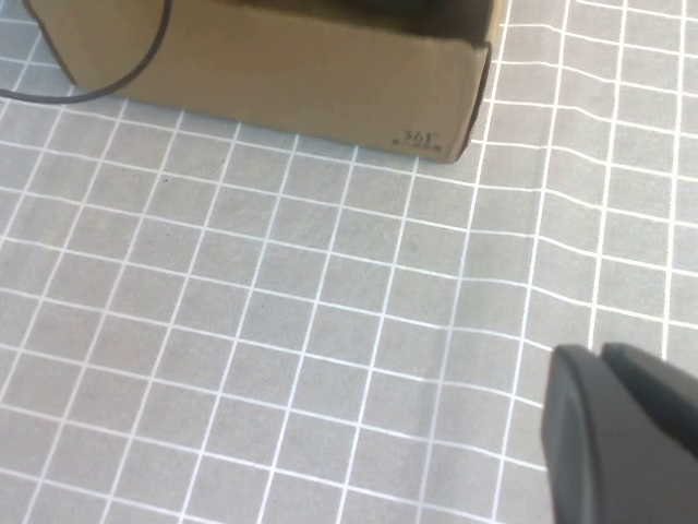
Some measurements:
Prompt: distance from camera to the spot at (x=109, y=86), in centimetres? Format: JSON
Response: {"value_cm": 52.8}

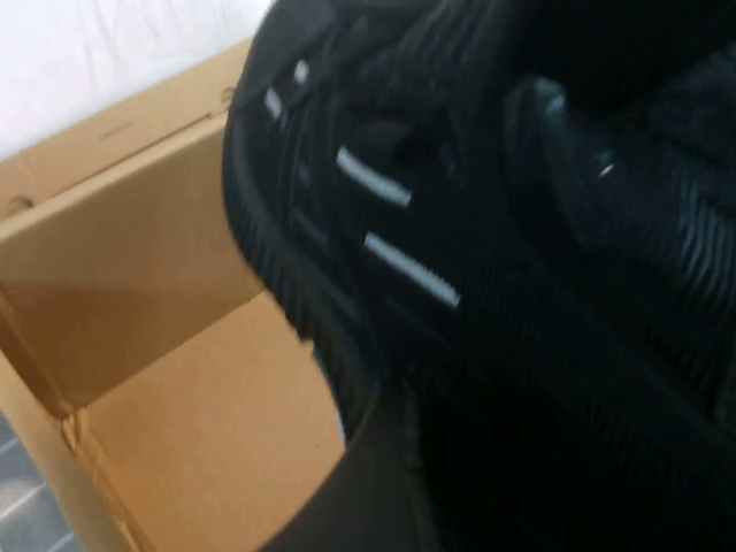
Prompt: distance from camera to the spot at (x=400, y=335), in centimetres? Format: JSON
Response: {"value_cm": 12.5}

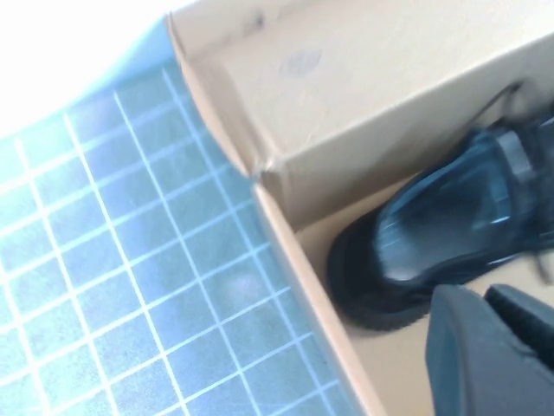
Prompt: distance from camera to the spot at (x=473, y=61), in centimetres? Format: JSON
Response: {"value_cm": 32.6}

